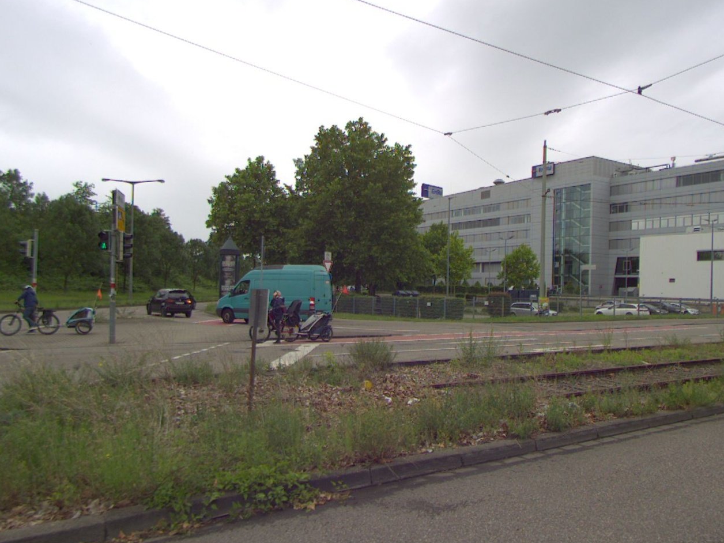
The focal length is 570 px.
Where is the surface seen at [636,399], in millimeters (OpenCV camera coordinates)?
(3623, 1628, 7535)

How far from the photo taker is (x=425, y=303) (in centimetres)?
3635

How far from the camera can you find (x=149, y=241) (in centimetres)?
7628

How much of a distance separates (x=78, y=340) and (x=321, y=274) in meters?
12.2

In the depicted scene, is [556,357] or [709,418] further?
[556,357]

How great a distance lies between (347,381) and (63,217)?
201 ft

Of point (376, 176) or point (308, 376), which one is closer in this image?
point (308, 376)

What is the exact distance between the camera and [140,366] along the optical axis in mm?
7857

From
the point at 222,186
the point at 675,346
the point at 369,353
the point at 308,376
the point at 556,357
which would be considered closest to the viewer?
the point at 308,376

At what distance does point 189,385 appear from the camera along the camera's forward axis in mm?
8194

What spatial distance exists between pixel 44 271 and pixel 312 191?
1614 inches

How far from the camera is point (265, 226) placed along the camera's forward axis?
5187 cm

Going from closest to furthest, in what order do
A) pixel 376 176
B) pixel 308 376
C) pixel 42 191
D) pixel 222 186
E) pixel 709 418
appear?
pixel 709 418 → pixel 308 376 → pixel 376 176 → pixel 222 186 → pixel 42 191

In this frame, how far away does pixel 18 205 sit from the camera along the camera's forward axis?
201ft

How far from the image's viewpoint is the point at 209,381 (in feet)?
28.0

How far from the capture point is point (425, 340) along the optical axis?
57.7 feet

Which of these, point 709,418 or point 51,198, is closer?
point 709,418

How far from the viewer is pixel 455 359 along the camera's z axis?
11.9 meters

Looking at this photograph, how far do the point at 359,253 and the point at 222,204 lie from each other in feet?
42.3

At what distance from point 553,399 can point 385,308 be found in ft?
108

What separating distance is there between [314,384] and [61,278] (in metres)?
70.2

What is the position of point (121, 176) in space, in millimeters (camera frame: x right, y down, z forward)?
(-19972, -7614, 46977)

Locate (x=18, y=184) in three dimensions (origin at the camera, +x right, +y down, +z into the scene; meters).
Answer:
(-37.42, -9.05, 61.29)
